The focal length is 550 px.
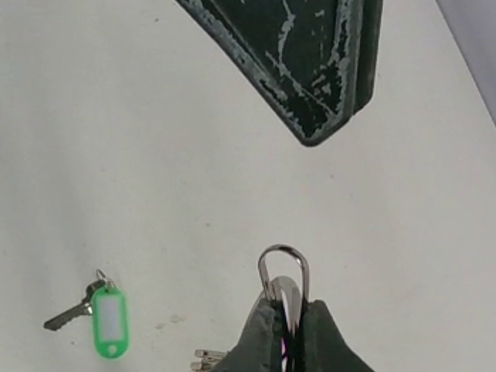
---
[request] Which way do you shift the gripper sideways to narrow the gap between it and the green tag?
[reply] Left.
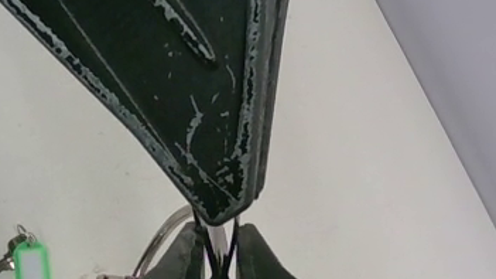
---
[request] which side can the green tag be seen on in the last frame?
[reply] Left.
